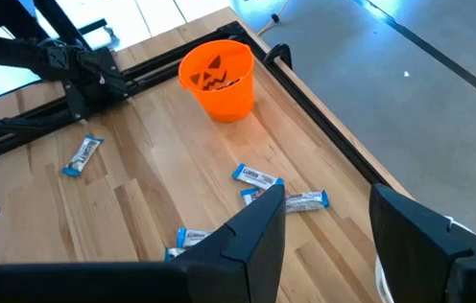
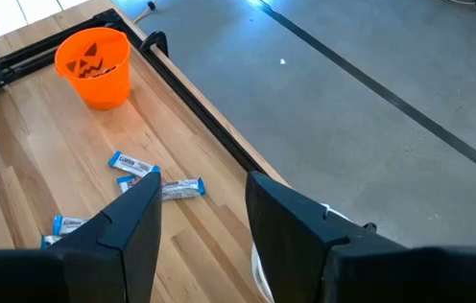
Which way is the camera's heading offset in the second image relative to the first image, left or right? right
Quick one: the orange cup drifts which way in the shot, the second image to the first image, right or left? right
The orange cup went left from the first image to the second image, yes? yes
